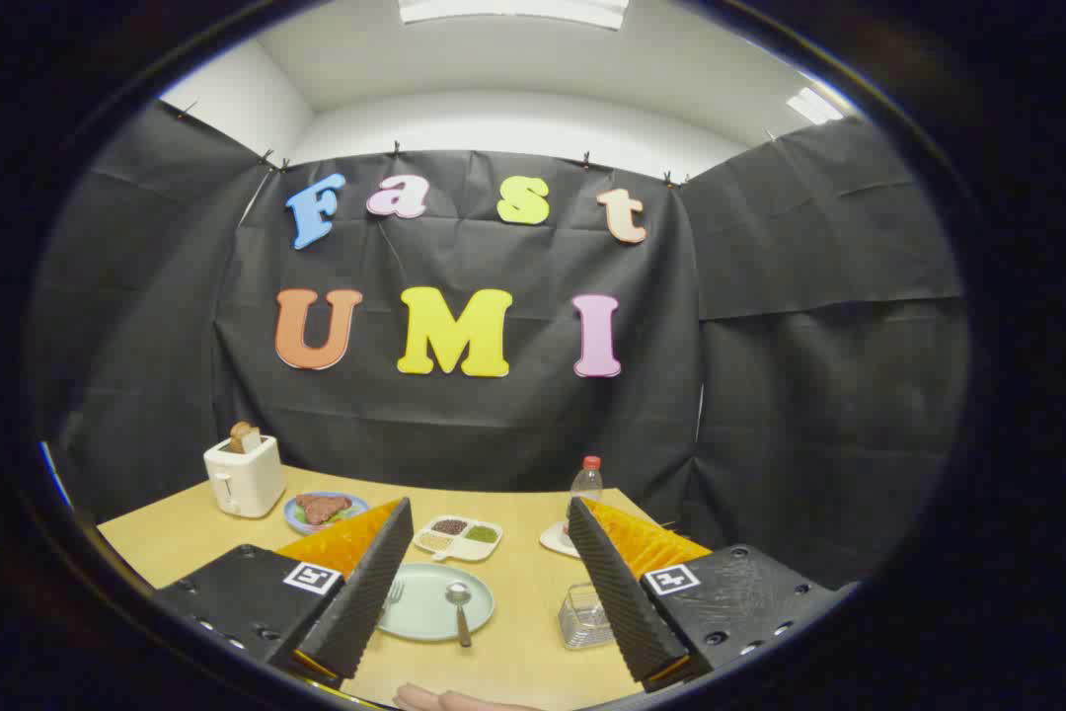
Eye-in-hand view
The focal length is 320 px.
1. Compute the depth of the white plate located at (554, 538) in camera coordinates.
roughly 55.7 centimetres
